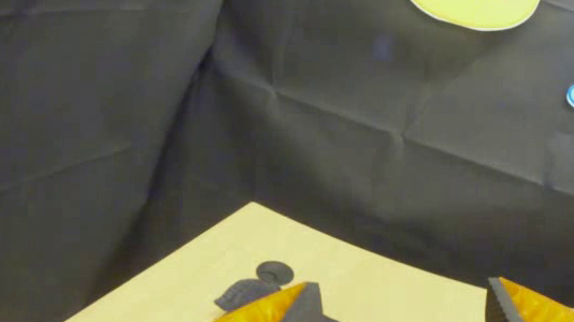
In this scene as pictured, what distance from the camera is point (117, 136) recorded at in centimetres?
90.0

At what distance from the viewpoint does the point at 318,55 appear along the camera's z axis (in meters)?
0.802

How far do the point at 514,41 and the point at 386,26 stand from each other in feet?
0.924

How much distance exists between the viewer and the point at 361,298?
50.1 centimetres

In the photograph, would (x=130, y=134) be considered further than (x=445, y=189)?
Yes

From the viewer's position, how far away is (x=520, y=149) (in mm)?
555

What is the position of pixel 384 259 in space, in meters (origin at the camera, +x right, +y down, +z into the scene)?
(0.172, 0.211, 0.600)

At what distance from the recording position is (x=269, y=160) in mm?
981

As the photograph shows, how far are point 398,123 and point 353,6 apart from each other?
1.091 ft

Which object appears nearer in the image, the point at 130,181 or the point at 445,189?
the point at 445,189

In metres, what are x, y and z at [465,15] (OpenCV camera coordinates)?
(0.338, -0.338, 0.561)

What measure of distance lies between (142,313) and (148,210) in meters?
0.775

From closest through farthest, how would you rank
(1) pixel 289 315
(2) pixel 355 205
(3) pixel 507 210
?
(1) pixel 289 315 → (3) pixel 507 210 → (2) pixel 355 205

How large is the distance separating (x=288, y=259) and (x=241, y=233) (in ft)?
0.354

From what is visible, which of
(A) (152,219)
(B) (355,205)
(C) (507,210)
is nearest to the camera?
(C) (507,210)

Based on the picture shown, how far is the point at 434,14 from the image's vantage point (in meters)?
0.600

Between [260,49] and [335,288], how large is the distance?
717 mm

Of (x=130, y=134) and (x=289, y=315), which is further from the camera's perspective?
(x=130, y=134)

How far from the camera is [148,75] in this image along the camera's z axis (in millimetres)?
902

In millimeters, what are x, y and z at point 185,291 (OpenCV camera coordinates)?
(-166, 214, 469)

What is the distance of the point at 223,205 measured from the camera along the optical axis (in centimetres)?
119.0

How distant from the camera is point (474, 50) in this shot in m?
0.571

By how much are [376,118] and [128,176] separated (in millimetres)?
765
